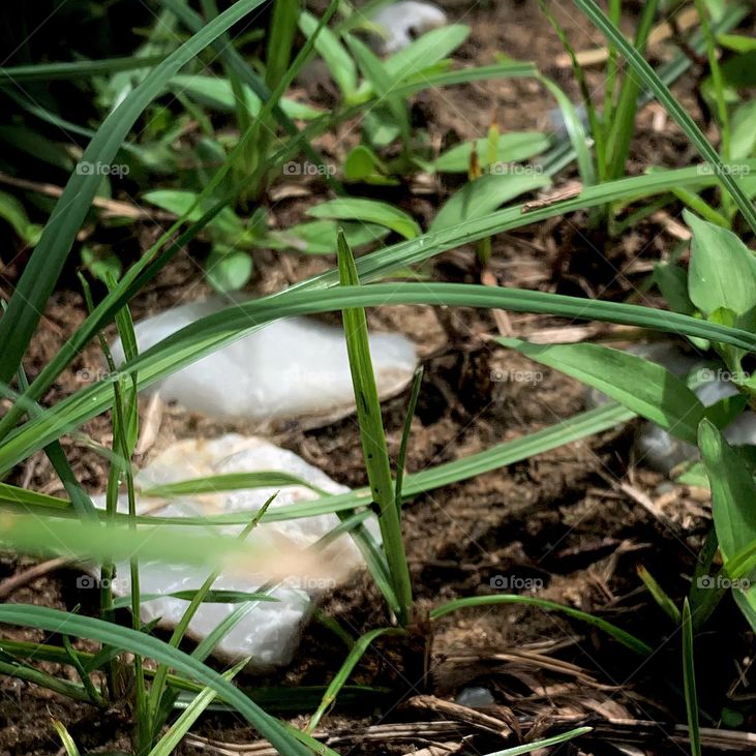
<question>Which is physically bigger? the small white pebble at (405, 22) or the large white rock at (273, 369)
A. the small white pebble
B. the large white rock</question>
<answer>B</answer>
<question>farther from camera: the small white pebble at (405, 22) or the large white rock at (273, 369)?
A. the large white rock
B. the small white pebble</question>
<answer>B</answer>
